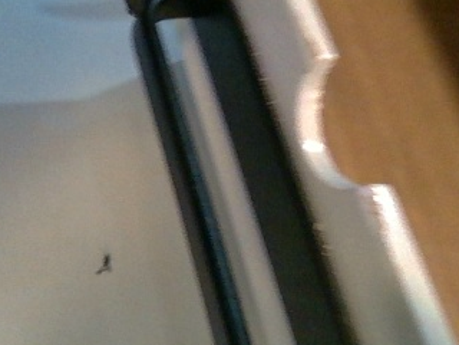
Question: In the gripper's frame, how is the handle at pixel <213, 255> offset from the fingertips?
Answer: Right 2 millimeters, down 31 millimeters, forward 60 millimeters.

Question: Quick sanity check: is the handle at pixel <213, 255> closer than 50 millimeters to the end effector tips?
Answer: Nope.

